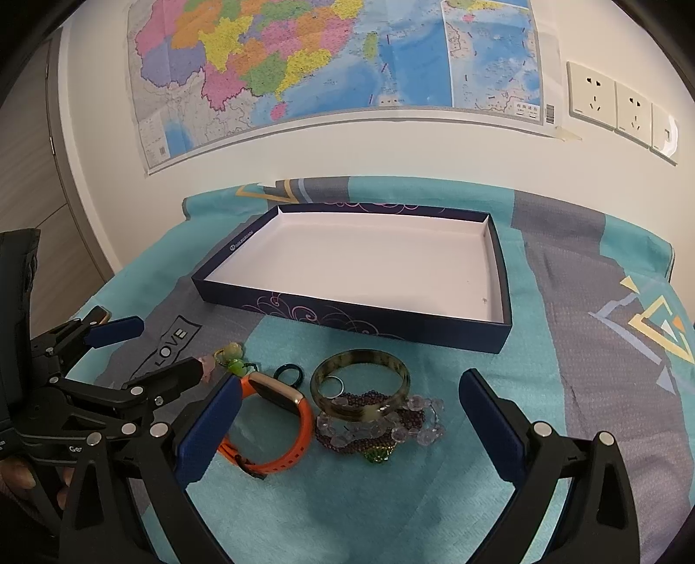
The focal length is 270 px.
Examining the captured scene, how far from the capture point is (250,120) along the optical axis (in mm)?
379

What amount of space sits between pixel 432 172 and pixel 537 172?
165 millimetres

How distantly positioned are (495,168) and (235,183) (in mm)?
483

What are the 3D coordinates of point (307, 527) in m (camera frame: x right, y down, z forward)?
(-0.022, 0.123, 0.103)

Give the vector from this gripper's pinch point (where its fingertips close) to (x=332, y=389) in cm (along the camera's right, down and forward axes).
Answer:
(-1.2, 2.4, 4.4)

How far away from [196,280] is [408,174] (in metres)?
0.325

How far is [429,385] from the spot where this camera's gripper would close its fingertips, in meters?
0.065

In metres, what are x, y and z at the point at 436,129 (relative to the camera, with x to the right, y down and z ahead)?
(0.123, -0.241, 0.306)

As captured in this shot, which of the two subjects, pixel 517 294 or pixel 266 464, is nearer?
pixel 266 464

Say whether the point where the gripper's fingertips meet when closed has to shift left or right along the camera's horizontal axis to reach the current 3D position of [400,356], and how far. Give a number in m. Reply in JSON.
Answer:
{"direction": "right", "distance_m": 0.036}

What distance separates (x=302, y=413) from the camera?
14.2 cm

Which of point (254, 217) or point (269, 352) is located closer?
point (269, 352)

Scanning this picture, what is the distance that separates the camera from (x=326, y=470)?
0.426ft

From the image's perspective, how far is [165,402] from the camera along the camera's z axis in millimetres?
106

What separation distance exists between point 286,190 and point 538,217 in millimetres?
417

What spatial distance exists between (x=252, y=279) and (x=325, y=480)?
0.221m

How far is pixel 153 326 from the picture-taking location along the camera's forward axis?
243mm

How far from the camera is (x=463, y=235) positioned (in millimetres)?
299

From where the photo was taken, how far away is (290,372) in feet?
0.613

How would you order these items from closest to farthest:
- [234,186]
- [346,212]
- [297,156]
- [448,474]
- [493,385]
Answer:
[448,474] < [493,385] < [346,212] < [297,156] < [234,186]

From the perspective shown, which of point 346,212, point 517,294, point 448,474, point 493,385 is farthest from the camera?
point 346,212

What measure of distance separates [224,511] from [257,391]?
0.286 feet

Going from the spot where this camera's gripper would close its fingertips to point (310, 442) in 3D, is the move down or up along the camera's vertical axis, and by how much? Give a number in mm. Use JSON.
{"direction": "down", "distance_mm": 50}

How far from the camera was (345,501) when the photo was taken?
114 mm

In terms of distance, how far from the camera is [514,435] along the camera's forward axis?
6.3cm

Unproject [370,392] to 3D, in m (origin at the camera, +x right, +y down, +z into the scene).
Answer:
(0.014, 0.060, 0.166)

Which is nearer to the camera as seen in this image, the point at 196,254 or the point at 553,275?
the point at 553,275
